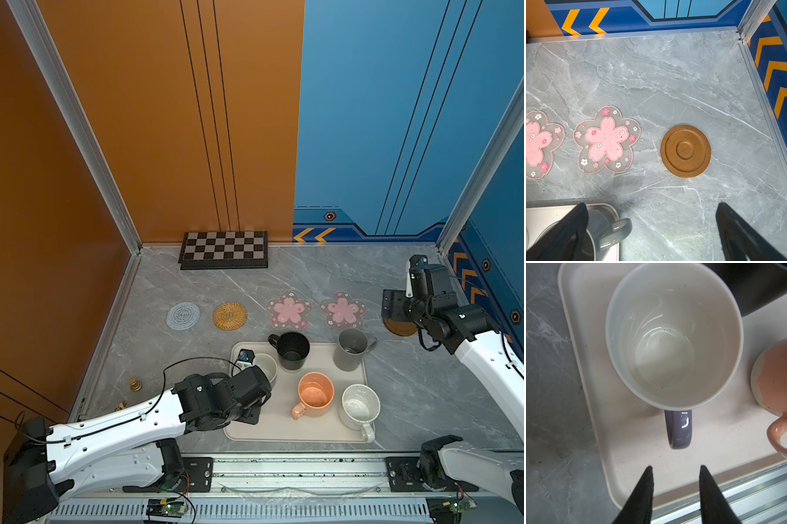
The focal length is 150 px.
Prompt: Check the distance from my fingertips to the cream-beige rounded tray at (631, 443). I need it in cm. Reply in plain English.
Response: Looks like 9.2 centimetres.

